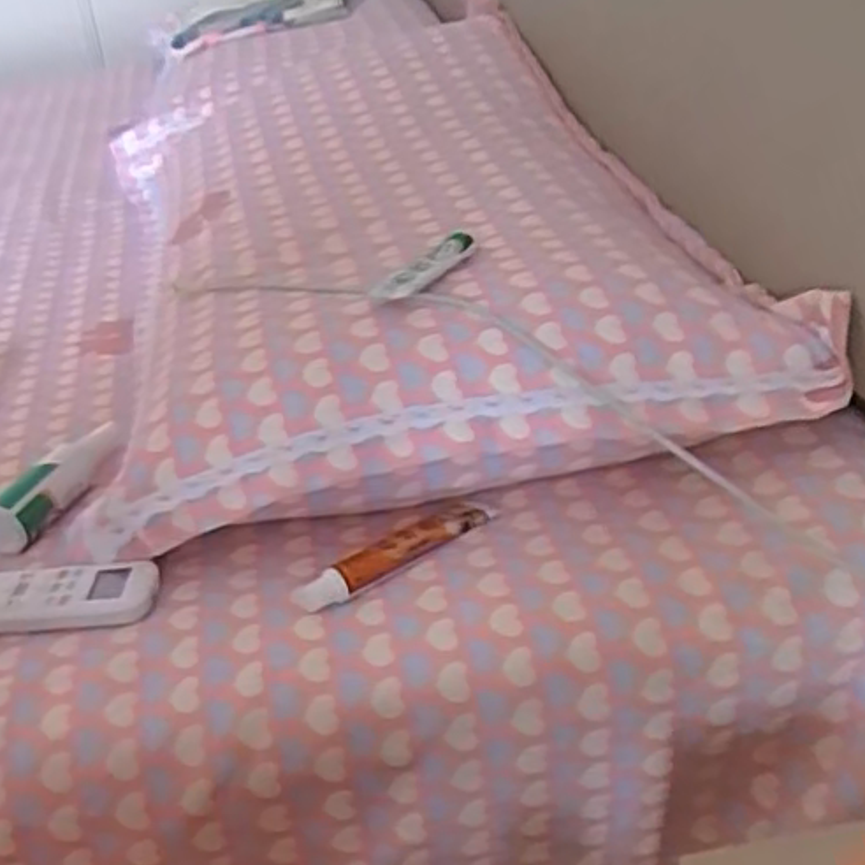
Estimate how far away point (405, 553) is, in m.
0.512
